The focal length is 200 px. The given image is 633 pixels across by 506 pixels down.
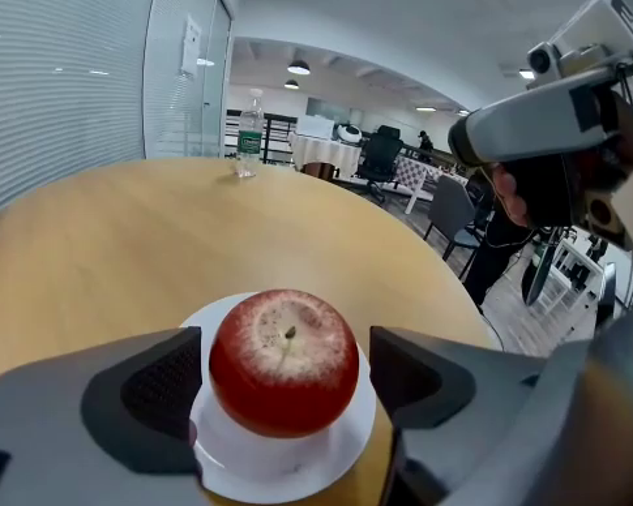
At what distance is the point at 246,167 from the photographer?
477mm

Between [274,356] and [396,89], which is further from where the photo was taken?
[396,89]

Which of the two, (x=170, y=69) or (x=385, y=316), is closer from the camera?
(x=385, y=316)

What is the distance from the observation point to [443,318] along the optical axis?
22.2 centimetres

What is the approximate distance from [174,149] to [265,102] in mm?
3309

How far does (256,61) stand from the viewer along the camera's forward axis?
284.4 cm

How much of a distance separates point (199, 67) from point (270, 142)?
207.0 cm

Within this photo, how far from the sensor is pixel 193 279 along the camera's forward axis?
7.15 inches

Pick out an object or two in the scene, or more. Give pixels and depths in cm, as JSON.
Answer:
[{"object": "apple", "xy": [285, 360], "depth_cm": 8.1}]

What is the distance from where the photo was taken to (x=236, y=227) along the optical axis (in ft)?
0.918

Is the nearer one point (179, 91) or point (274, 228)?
point (274, 228)

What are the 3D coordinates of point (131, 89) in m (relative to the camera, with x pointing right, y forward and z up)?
(-0.917, 0.535, 0.835)

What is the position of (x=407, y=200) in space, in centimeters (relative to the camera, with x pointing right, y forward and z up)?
(179.6, 365.3, 100.0)

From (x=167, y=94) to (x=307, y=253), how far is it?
1.597m

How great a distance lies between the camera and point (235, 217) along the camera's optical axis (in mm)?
302

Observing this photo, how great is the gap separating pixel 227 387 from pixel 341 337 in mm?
59

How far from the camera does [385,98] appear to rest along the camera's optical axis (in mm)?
3898

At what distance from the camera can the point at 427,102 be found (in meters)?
4.079
